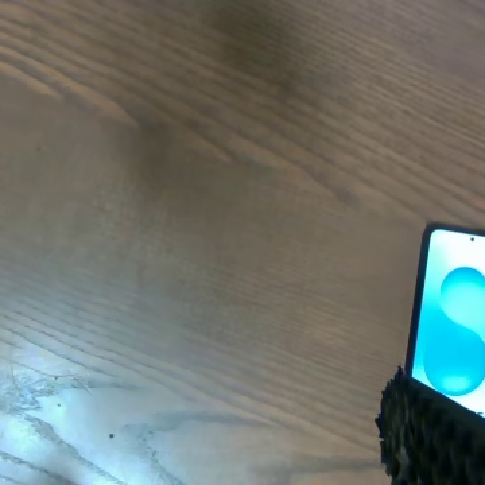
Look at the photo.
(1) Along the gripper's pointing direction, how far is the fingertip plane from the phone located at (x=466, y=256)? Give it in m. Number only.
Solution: 0.235
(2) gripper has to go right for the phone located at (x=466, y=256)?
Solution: yep
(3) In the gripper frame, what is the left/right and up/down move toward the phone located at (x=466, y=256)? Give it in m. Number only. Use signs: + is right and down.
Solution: 0.227, 0.089
